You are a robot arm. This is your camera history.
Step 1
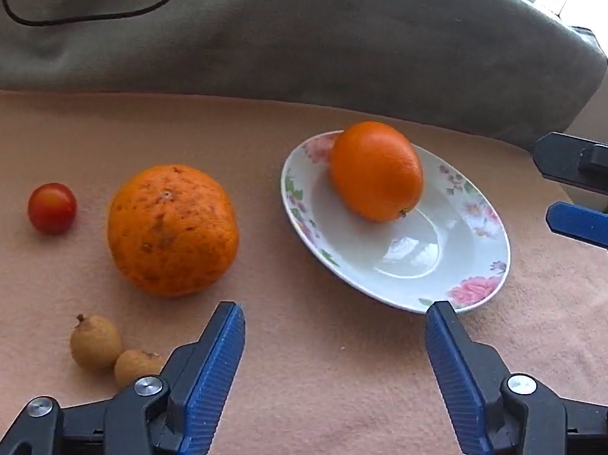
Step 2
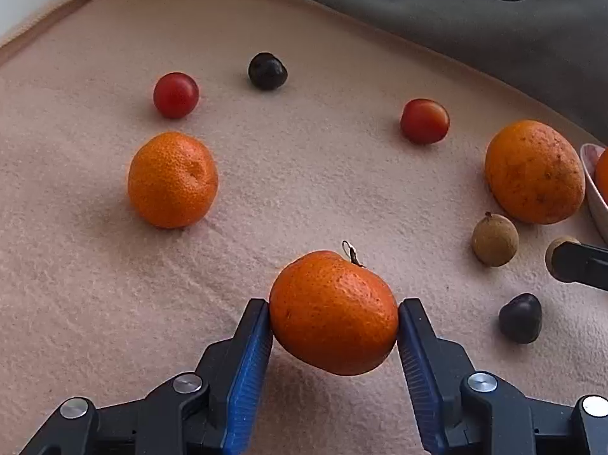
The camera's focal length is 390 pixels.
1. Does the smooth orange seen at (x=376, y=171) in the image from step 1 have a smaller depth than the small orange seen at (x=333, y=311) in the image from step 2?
no
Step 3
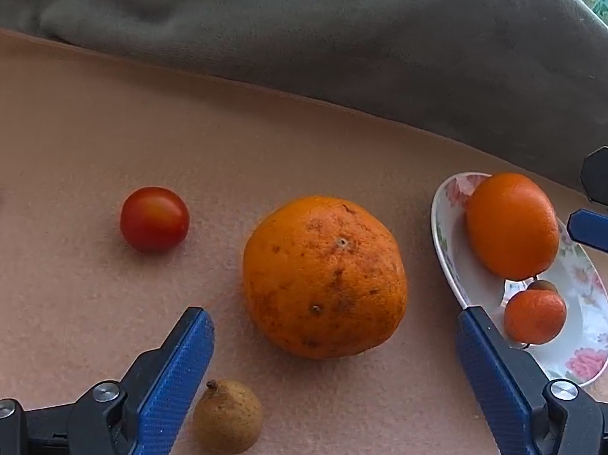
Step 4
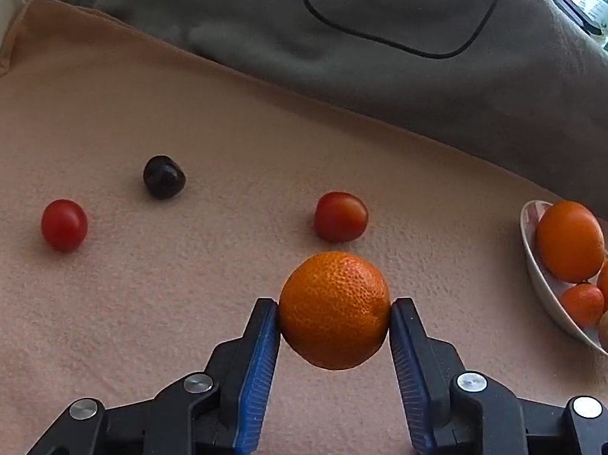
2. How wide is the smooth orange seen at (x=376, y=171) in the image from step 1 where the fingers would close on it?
65 mm
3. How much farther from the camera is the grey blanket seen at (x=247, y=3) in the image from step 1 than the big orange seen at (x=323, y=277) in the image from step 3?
115 mm
